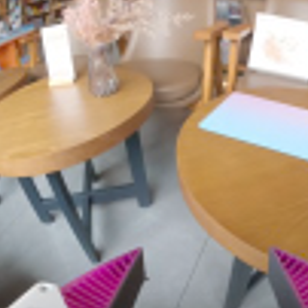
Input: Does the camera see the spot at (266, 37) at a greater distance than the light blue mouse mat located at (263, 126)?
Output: yes
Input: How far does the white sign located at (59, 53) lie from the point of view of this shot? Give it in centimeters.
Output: 81.4 cm
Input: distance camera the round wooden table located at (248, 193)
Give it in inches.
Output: 15.6 in
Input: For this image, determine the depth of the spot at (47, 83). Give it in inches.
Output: 35.5 in
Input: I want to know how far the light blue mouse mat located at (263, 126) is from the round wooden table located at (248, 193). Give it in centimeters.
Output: 21.0 cm
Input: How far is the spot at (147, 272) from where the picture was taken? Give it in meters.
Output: 0.858 m
